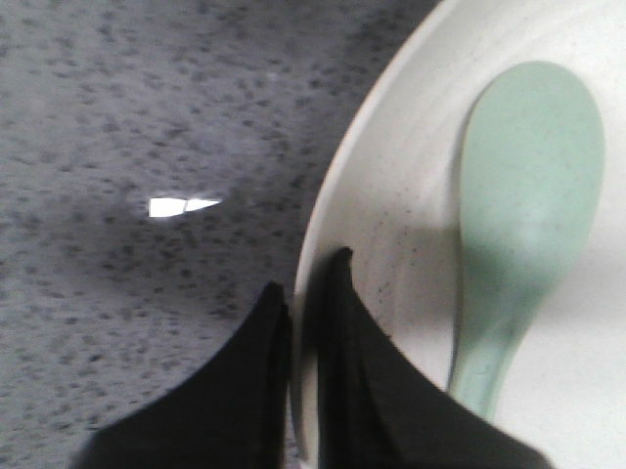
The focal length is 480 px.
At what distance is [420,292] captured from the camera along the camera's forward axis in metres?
0.136

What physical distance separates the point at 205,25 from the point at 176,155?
3.5cm

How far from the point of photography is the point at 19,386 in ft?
0.470

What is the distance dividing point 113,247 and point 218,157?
0.039 m

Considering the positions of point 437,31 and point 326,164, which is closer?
point 437,31

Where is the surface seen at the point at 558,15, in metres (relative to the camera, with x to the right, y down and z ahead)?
(0.060, -0.048, 0.118)

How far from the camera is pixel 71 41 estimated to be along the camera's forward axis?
0.411 ft

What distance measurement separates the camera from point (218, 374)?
7.7 cm

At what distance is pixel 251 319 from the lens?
0.100 metres

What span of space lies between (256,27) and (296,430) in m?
0.098

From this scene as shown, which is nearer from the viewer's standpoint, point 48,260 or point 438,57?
point 438,57

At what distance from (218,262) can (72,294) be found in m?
0.043

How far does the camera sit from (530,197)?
12.8 centimetres

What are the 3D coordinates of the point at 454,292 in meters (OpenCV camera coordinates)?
(0.040, 0.023, 0.137)

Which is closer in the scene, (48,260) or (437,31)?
(437,31)

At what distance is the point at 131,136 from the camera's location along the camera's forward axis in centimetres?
13.0

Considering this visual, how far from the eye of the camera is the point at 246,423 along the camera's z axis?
63mm

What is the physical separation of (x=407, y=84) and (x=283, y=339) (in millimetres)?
64

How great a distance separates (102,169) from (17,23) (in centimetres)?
4.2

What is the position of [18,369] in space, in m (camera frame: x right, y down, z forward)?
(-0.087, 0.046, 0.142)

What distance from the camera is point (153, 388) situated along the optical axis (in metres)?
0.144
